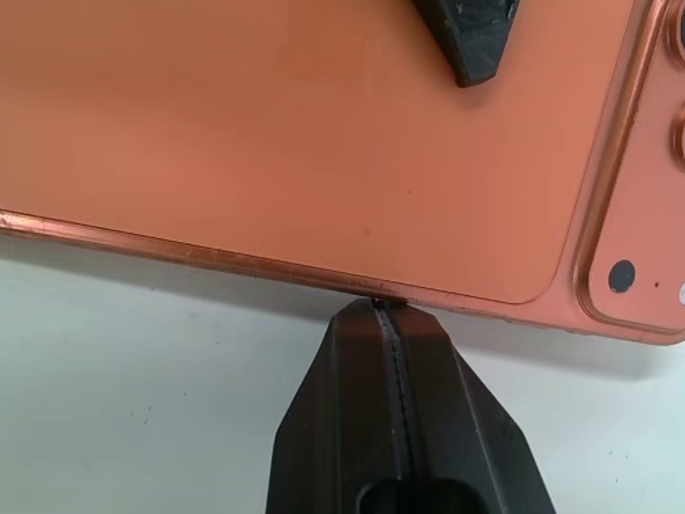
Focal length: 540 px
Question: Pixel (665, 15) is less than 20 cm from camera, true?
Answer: Yep.

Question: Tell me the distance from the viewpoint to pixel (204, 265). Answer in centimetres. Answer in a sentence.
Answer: From where the picture was taken, pixel (204, 265) is about 8.4 cm away.

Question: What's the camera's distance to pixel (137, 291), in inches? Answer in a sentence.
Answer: The z-distance from the camera to pixel (137, 291) is 3.5 in.

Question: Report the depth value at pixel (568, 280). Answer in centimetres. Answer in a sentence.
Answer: Along the camera's viewing axis, pixel (568, 280) is 10.5 cm out.

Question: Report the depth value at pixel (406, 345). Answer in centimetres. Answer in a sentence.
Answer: Pixel (406, 345) appears at a camera distance of 7.4 cm.

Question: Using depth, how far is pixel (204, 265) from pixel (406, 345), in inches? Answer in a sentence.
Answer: As the crow flies, pixel (204, 265) to pixel (406, 345) is 1.3 in.

